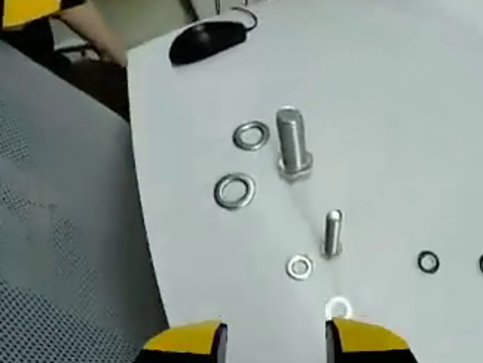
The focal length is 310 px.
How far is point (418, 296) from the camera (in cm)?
19.6
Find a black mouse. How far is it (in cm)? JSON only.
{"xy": [201, 40], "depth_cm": 38.4}
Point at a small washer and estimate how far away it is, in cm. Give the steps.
Location: (231, 204)
Edges: (214, 191), (254, 191)
Size in pixels = 254 - 214 = 40 px
Physical size: about 3.6 cm
Distance from the camera = focal length * physical size / size in pixels = 310 * 3.6 / 40 = 27.9 cm
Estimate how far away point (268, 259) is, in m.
0.232
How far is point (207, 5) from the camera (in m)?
1.791
